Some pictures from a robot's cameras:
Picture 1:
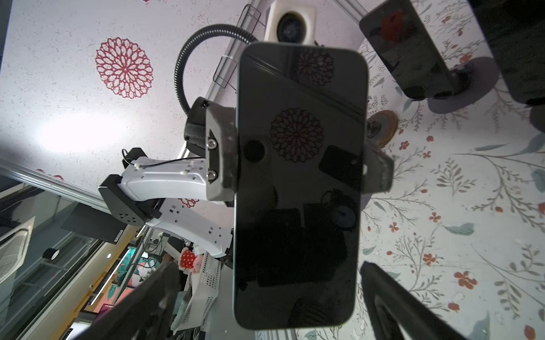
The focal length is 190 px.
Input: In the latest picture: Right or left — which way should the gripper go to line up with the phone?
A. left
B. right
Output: B. right
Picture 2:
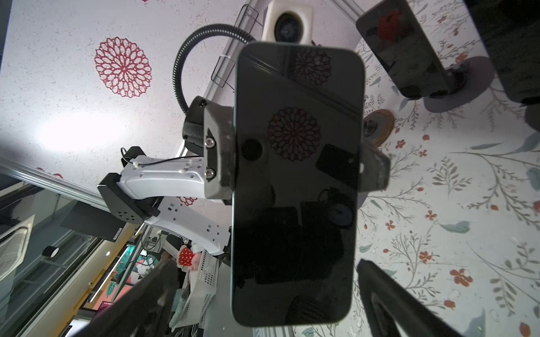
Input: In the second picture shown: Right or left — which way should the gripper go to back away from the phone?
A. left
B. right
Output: A. left
